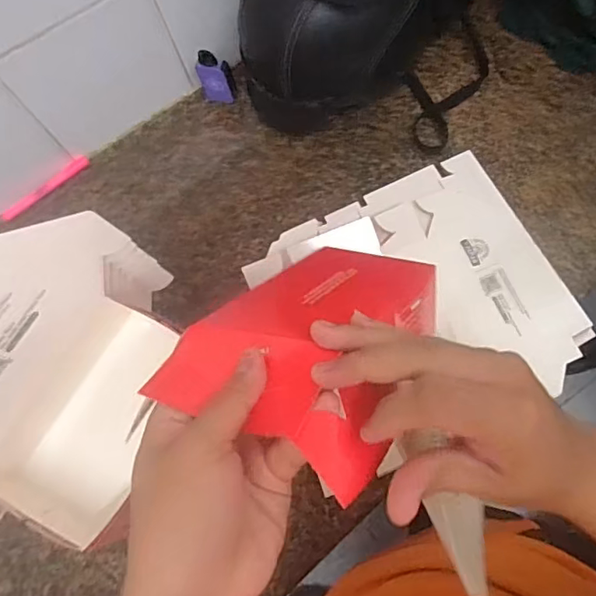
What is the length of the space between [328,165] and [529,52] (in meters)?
0.367

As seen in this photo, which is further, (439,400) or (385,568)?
(385,568)

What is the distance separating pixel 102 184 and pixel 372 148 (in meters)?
0.381

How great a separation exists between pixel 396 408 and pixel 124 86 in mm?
664

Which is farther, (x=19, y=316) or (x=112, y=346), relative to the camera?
(x=112, y=346)

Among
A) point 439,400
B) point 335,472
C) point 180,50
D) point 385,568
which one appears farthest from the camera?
point 180,50

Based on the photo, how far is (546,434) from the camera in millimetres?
256

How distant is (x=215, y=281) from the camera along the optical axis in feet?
2.383

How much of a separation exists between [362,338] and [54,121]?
2.010ft

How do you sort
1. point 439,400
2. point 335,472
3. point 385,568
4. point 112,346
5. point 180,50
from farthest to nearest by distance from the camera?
1. point 180,50
2. point 112,346
3. point 385,568
4. point 335,472
5. point 439,400

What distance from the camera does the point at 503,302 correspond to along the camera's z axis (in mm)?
622

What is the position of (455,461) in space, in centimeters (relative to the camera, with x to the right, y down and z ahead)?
(8.0, 8.1, 26.8)

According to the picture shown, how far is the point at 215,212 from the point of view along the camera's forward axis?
0.747m

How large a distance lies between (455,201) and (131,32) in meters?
0.469

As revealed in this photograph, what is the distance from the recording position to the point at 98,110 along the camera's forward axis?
760mm

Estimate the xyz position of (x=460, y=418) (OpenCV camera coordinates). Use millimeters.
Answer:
(76, 55, 245)

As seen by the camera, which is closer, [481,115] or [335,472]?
[335,472]

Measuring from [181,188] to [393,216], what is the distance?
0.300 metres

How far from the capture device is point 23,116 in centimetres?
70.4

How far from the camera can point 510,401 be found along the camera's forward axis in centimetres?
24.9

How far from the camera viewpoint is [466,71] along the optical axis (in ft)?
2.486

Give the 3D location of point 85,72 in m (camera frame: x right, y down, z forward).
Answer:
(-0.268, -0.291, 0.707)

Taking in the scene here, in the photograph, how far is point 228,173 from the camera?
0.758 metres
